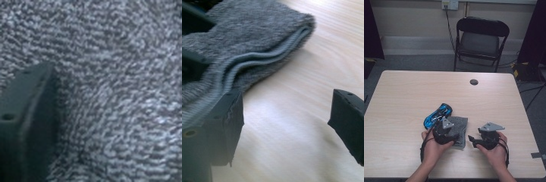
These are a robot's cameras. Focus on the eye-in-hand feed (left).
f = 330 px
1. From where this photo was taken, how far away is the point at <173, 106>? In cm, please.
8.6 cm
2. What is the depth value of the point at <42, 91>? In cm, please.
8.0 cm
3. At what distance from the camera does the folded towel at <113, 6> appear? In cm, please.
9.2 cm
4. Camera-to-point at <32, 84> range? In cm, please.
8.1 cm
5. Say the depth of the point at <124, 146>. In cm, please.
8.1 cm
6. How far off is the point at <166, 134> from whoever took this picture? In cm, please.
8.2 cm
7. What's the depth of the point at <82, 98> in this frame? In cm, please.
8.7 cm
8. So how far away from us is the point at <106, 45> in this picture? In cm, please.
9.0 cm
